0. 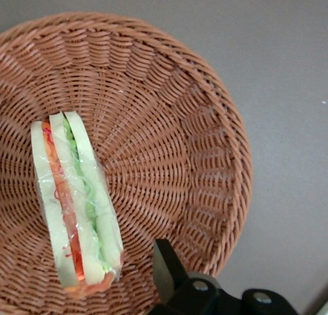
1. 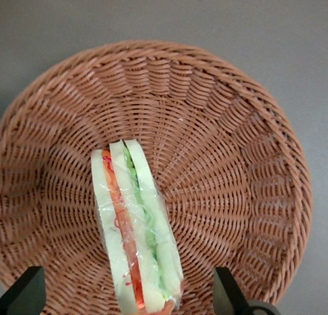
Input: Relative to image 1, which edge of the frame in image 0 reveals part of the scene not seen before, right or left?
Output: right
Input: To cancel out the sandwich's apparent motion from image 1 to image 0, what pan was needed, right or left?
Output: left
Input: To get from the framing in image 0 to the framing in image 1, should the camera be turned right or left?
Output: left
